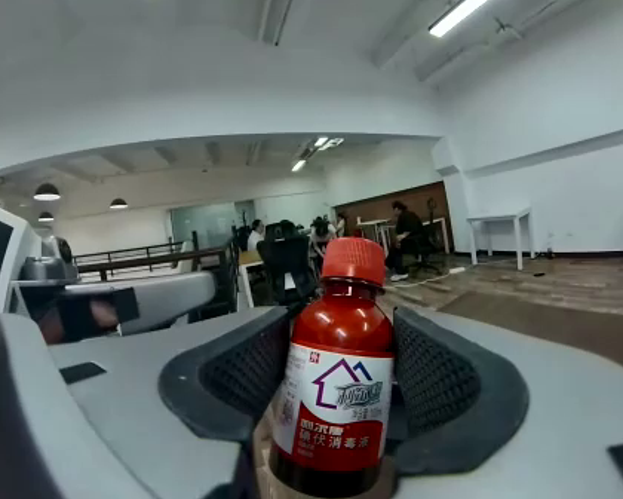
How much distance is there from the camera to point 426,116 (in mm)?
2930

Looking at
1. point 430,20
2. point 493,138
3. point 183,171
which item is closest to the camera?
point 430,20

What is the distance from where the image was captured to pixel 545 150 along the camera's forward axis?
5.938ft

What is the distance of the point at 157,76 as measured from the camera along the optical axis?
1873 millimetres

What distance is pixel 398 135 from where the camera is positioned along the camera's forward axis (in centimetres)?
286.6

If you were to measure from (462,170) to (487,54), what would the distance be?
192.4 cm

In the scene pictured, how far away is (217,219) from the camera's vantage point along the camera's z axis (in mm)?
6927

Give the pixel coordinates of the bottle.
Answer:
[338,383]

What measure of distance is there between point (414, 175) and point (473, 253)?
2.132m

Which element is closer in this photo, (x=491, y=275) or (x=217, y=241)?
(x=491, y=275)

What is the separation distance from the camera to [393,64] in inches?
104.32

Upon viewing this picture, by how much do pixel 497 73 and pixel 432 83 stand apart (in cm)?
120.3

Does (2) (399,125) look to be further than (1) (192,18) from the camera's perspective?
Yes

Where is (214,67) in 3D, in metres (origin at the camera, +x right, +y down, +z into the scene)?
(-1.231, -2.058, 2.032)

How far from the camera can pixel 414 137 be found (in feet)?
9.785

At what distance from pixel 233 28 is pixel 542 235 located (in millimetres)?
5152

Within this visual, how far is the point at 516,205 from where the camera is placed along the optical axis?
8.218 ft

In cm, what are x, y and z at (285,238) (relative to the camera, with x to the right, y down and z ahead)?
(-26.4, -10.9, 229.7)
